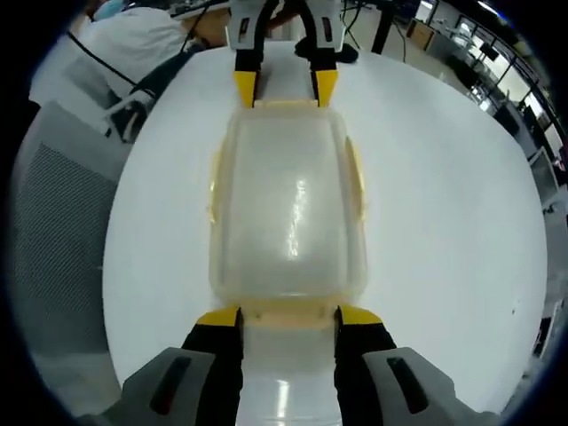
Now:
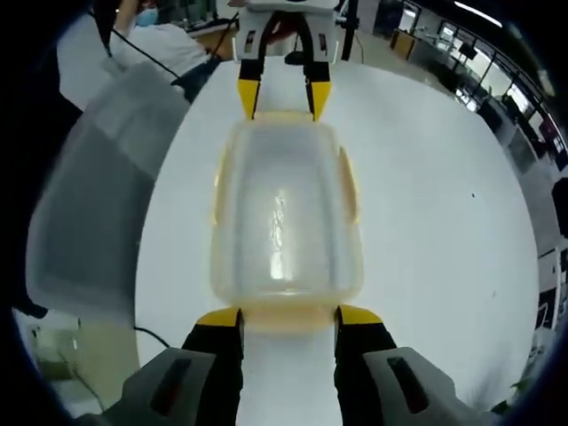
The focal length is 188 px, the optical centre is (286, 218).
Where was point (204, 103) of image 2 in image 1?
[141, 158]
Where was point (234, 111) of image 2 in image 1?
[184, 197]
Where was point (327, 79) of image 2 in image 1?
moved
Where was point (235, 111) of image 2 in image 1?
[185, 198]
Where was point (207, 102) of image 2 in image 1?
[145, 157]
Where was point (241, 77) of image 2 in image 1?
moved
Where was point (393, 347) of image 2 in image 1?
on the gripper
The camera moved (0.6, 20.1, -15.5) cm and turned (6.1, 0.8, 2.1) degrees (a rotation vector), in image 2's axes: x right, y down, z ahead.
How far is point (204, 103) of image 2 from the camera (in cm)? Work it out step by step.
Same point in image 1: (141, 158)
Lens distortion: too large to triangulate
Depth by eye ≈ 31.8 cm
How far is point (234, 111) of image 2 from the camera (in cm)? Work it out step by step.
Same point in image 1: (184, 197)
Lens distortion: too large to triangulate
Depth by eye ≈ 30.0 cm
